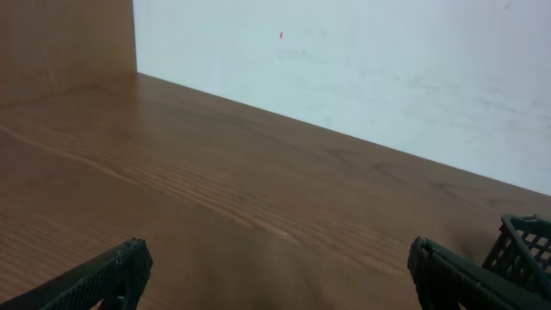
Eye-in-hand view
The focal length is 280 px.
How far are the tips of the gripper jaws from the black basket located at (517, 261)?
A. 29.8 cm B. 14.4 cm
A
